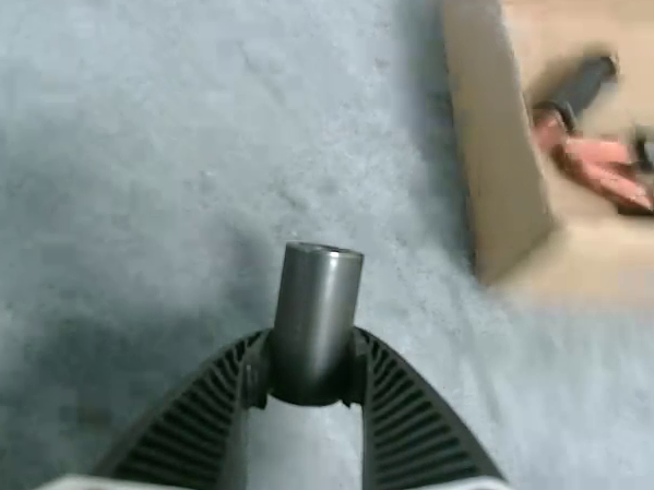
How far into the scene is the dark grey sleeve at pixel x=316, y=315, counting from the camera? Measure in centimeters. I'd estimate 11.4 cm.
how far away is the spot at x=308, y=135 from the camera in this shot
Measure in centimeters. Around 19.0 cm.
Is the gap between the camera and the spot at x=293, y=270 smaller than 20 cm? yes
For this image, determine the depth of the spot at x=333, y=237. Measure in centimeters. 17.2 cm, roughly.
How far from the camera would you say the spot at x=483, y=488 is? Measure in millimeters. The camera is 74 mm from the spot at x=483, y=488.
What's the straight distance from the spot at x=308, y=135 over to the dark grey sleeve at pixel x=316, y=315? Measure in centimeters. approx 9.6 cm
